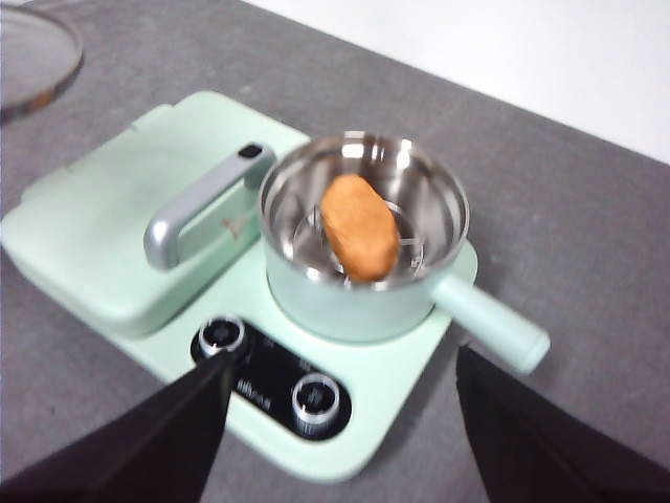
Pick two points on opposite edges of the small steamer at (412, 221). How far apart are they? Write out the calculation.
Actual span ≈ 14.5 cm
Opposite edges: (392, 337), (424, 153)
Apparent span = sqrt((424 - 392)^2 + (337 - 153)^2) = 187 px
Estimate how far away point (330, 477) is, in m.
0.314
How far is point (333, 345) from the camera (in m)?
0.369
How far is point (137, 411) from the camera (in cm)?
8.9
